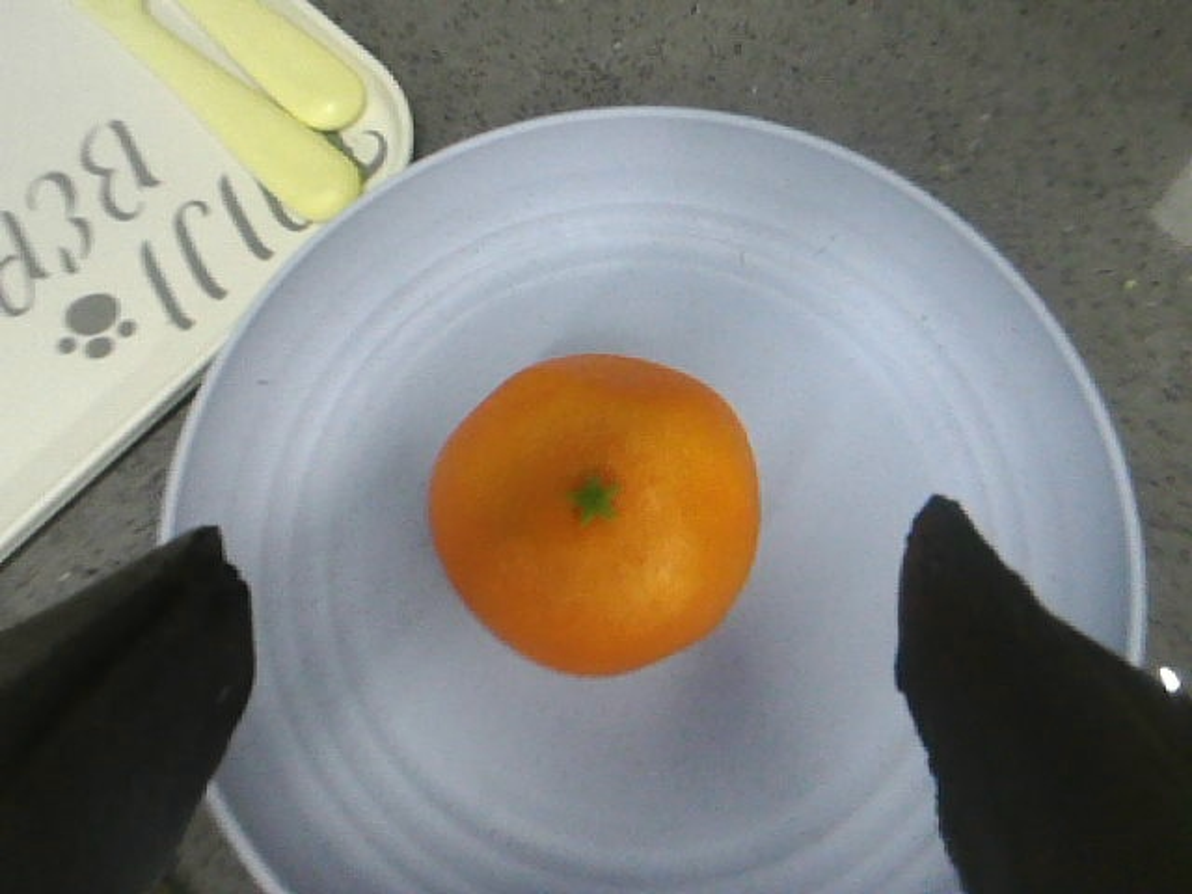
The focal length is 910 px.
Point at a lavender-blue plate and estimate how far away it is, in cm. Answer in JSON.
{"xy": [894, 300], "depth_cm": 23.8}
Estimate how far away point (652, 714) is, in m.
0.217
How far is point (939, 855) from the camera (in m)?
0.199
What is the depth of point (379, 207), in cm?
22.5
